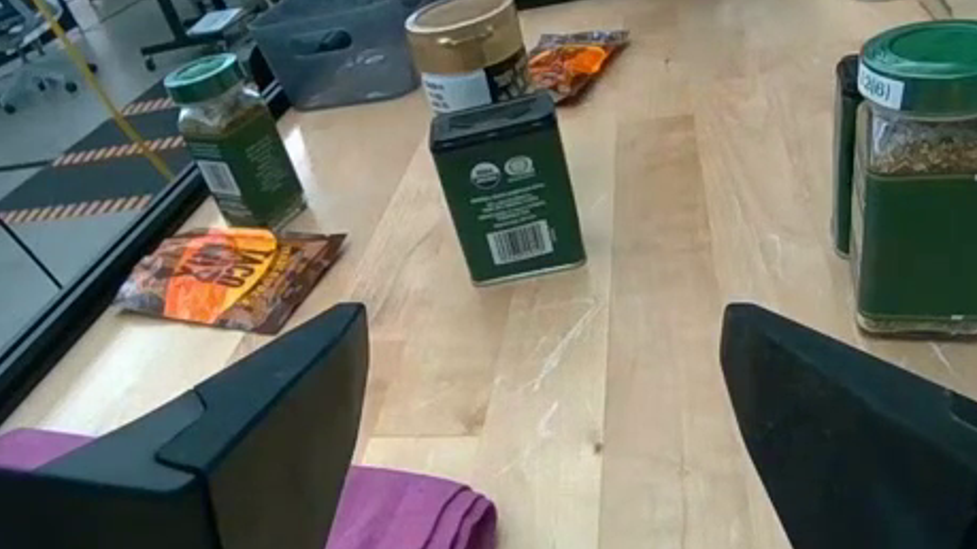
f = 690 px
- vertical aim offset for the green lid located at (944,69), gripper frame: Up by 0.029 metres
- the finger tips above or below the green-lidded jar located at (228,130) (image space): Below
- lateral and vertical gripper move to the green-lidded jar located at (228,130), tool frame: Left by 0.158 metres; down by 0.032 metres
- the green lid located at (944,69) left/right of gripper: Right
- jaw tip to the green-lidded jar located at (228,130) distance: 0.344 metres
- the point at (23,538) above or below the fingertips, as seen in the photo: Below
